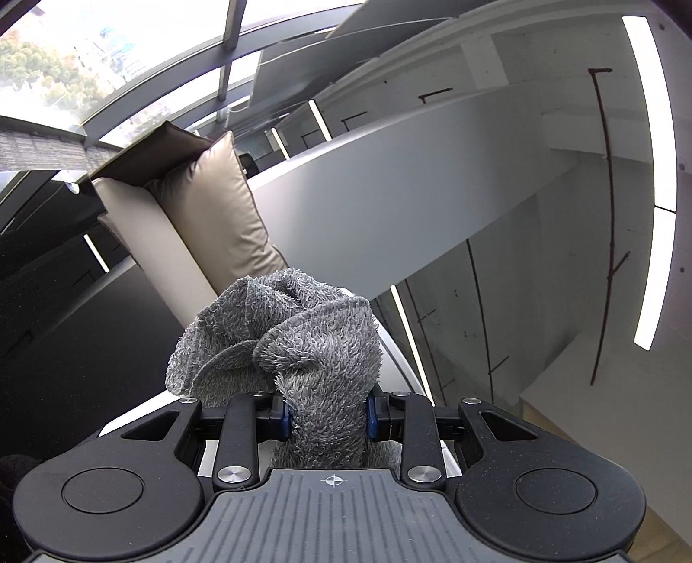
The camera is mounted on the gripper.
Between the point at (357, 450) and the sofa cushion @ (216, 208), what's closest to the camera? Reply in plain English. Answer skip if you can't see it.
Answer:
In the comparison between the point at (357, 450) and the sofa cushion @ (216, 208), the closer to the camera is the point at (357, 450).
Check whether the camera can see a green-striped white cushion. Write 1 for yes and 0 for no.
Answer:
0
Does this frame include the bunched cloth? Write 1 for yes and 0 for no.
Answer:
1
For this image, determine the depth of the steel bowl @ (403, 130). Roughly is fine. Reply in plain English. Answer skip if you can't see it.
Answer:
skip
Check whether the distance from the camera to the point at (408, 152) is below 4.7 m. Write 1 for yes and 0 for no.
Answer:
1
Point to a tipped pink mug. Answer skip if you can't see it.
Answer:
skip
